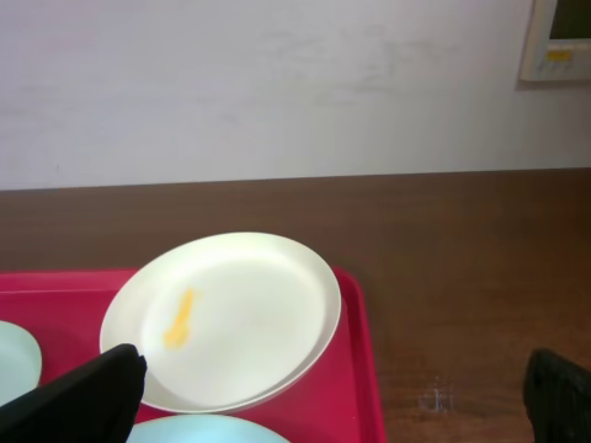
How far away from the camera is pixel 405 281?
1.291 ft

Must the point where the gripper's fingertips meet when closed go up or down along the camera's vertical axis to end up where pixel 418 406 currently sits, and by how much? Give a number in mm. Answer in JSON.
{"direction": "down", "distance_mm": 95}

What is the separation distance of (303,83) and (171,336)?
38.6cm

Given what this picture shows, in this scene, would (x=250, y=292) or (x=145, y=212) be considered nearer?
(x=250, y=292)

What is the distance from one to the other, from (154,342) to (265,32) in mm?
409

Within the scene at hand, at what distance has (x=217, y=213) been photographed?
21.28 inches

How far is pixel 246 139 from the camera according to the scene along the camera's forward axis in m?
0.603

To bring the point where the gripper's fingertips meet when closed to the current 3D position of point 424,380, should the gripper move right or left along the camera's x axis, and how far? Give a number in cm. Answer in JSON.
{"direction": "right", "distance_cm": 8.7}

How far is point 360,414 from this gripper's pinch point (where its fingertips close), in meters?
0.196

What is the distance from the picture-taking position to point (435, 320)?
0.342 m

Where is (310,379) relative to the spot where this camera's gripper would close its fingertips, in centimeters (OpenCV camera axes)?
(0.3, 8.1, 19.8)

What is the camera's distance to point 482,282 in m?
0.384

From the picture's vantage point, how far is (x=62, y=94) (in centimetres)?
57.5

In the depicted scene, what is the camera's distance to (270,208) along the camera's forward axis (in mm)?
544

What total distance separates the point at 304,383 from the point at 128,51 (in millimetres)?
484

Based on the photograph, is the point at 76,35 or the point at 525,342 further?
the point at 76,35

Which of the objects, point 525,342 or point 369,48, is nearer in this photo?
point 525,342

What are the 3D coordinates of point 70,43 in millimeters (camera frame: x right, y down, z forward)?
(-291, -232, 544)

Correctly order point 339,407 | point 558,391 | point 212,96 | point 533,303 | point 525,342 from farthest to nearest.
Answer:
point 212,96 > point 533,303 > point 525,342 > point 339,407 > point 558,391

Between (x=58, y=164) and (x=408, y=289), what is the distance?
0.542 metres

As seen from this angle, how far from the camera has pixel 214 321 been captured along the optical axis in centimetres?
34.1

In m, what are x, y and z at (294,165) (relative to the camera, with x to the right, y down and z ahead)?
(0.001, -0.087, 0.623)

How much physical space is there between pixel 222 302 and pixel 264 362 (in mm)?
77

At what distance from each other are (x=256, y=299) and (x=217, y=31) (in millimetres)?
370

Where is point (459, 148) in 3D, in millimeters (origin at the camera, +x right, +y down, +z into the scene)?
(261, -116, 611)

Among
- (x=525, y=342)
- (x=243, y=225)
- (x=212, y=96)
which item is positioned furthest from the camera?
(x=212, y=96)

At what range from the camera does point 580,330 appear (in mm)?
318
